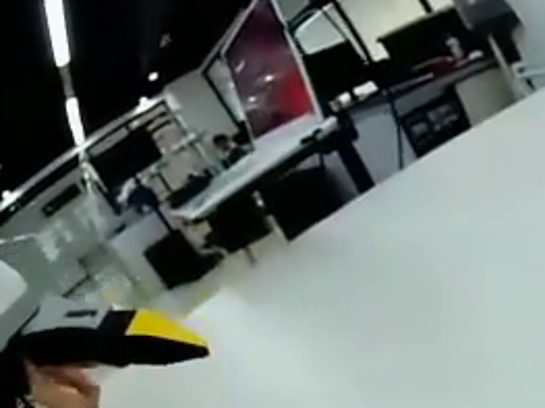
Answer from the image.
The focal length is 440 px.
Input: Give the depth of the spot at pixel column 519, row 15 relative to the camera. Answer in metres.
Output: 1.69
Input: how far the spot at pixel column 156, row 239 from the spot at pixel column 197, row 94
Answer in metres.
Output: 2.22
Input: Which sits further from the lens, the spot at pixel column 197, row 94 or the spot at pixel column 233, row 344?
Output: spot at pixel column 197, row 94
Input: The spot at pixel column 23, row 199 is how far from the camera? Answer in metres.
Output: 4.29
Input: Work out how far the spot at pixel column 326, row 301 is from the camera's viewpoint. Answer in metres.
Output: 0.37
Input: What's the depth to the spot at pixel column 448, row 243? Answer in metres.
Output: 0.36
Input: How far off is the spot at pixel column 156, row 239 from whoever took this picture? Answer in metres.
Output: 3.38
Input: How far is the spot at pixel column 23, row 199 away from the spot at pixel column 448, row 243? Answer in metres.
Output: 4.84
